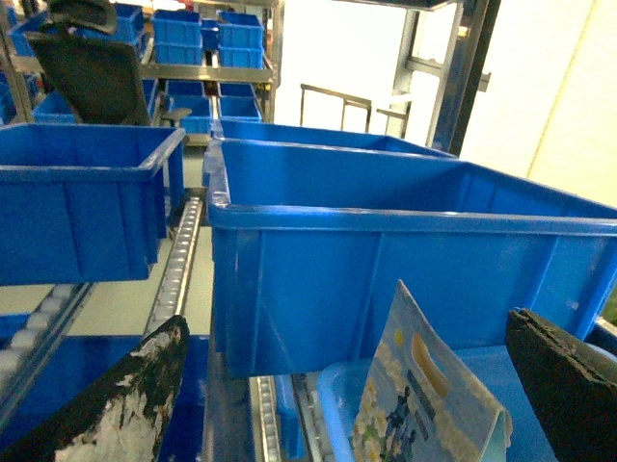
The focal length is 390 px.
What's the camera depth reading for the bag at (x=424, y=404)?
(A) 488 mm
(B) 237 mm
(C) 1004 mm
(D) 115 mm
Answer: B
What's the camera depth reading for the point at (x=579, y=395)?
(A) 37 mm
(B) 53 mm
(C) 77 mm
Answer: C
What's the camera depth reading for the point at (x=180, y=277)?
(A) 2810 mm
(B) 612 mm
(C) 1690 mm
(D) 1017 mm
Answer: B
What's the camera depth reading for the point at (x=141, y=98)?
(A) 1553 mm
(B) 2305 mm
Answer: A
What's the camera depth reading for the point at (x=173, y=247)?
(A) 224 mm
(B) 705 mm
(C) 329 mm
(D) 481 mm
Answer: B
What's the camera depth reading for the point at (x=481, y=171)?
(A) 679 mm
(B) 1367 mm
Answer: A
